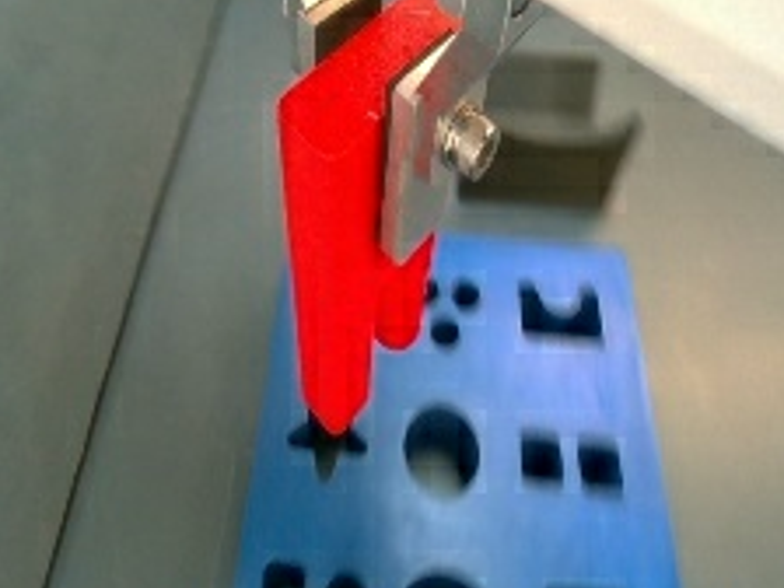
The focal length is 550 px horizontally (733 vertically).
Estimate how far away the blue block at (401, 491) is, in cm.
30.2
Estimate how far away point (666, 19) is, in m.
0.064
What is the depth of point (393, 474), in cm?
30.8
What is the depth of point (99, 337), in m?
0.391
